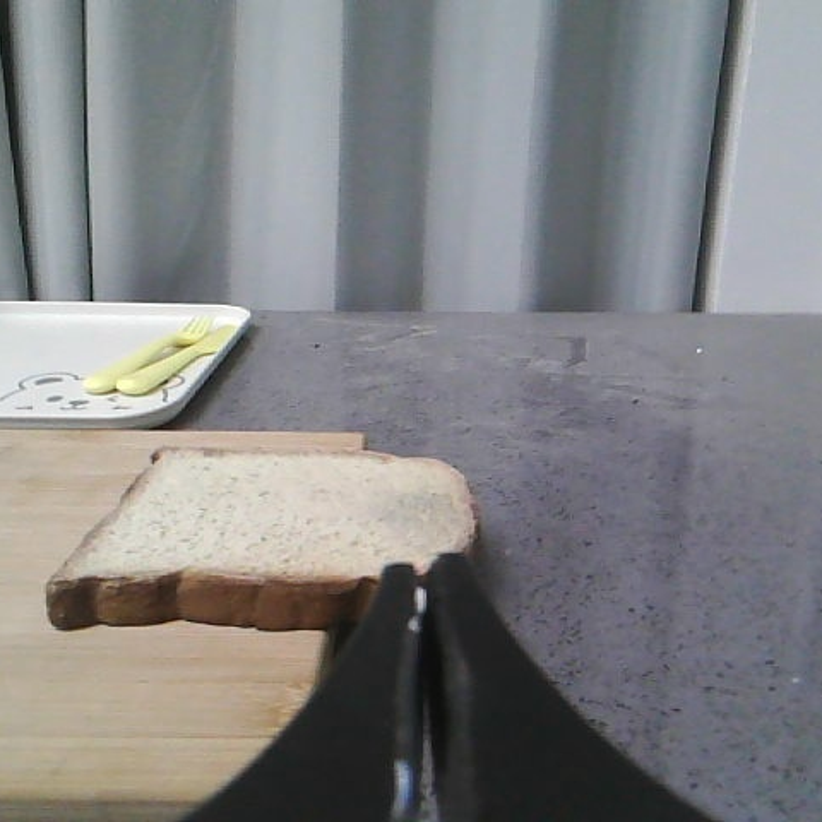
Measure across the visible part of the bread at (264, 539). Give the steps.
Actual span ≈ 13.6 cm
Opposite edges: (85, 538), (473, 541)
Apparent span = √((473 - 85)² + (541 - 538)²) = 388 px
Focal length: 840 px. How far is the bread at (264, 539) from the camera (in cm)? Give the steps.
Depth = focal length · actual span / apparent span = 840 · 13.6 / 388 = 29.4 cm
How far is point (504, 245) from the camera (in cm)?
76.1
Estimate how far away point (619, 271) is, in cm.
77.2
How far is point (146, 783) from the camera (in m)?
0.21
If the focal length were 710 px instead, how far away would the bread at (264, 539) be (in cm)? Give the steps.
Depth = focal length · actual span / apparent span = 710 · 13.6 / 388 = 24.9 cm
